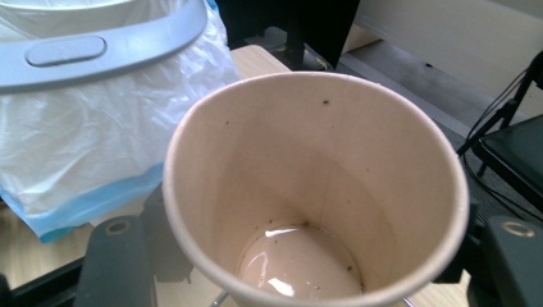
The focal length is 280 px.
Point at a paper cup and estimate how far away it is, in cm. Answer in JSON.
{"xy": [314, 192], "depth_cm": 15.7}
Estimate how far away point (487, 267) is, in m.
0.063
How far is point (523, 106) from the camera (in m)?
1.203
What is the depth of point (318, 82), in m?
0.101
